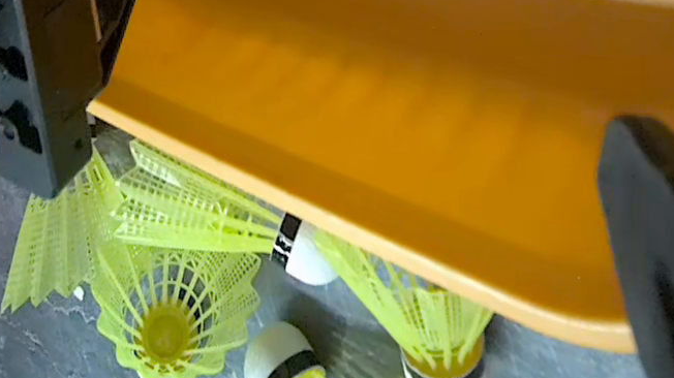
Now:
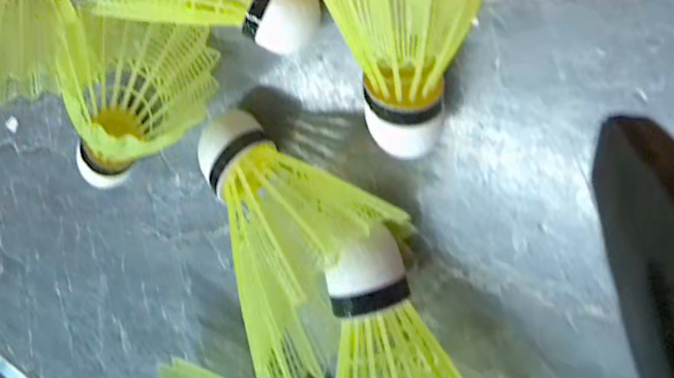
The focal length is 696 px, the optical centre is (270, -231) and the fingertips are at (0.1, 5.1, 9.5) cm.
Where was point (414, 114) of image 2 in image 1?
out of view
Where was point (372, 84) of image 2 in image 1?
[405, 350]
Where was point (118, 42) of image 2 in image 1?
[155, 253]
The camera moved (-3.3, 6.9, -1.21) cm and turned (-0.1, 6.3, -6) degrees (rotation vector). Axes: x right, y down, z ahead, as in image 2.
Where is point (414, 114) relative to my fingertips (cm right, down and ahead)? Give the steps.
In image 1: out of view, so can't triangulate
Estimated depth ≈ 21.8 cm
Right of the camera ≈ 4.5 cm
Down from the camera ≈ 10.1 cm
From the fingertips = (right, down, depth) − fingertips = (4.5, 10.1, 21.8) − (0.1, 5.1, 9.5) = (4.4, 5.0, 12.3) cm
Between the fingers? no
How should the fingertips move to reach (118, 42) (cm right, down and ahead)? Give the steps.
In image 1: (155, 253)
Lens distortion: small
Without the rotation = (155, 253) rotated by (0.1, -6.3, 6) degrees = (23, 246)
Parallax in y = 246 − 42 = 204 px
Pixels from centre = 246 − (-231) = 477 px
Depth = (focal length × move down − pixels from centre × move ahead) ÷ parallax = (696 × 6.9 − 477 × (-1.21)) ÷ 204 = (4802.4 − (-577.17)) ÷ 204 = 5379.57 ÷ 204 = 26.4 cm
Right of the camera ≈ -5.8 cm
Down from the camera ≈ 9.7 cm
From the fingertips = (right, down, depth) − fingertips = (-5.8, 9.7, 26.4) − (0.1, 5.1, 9.5) = (-5.9, 4.6, 16.9) cm
Between the fingers? no
